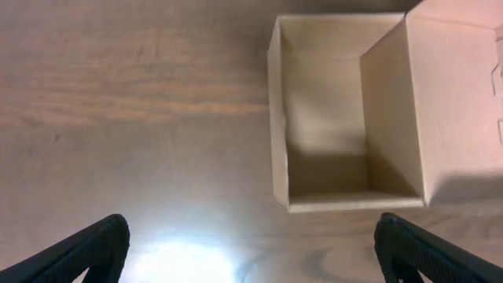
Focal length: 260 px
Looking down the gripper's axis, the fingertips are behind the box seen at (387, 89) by 0.222 meters.
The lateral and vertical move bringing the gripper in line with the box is 0.159 meters to the right and 0.003 meters up.
